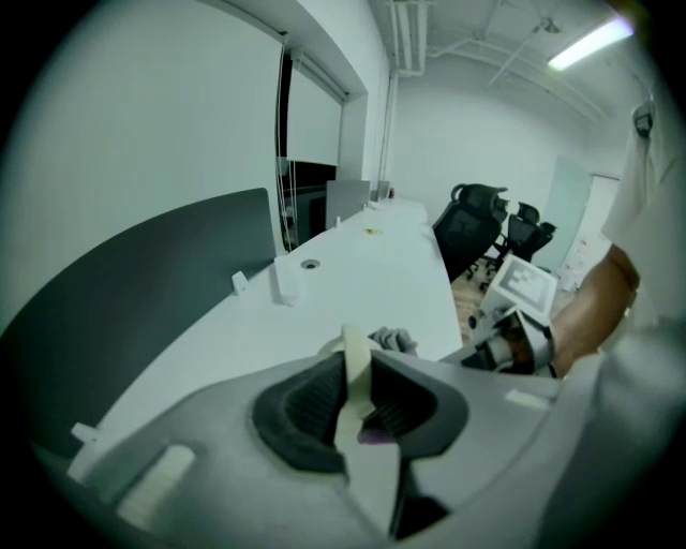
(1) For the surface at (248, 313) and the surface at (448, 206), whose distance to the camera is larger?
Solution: the surface at (448, 206)
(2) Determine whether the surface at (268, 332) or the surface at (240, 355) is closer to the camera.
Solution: the surface at (240, 355)
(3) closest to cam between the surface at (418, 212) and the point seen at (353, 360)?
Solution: the point seen at (353, 360)
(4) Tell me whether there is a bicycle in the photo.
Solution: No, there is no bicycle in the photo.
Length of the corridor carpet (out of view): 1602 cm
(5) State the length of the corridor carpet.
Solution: The corridor carpet is 1602 cm long.
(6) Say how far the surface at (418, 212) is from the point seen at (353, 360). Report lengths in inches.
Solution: 69.3 in
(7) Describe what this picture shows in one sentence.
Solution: A fisheye view from a gripper shows a long white desk with dark dividers along a wall, black office chairs to the right, and a person's arm beside a device with a black-and-white marker.
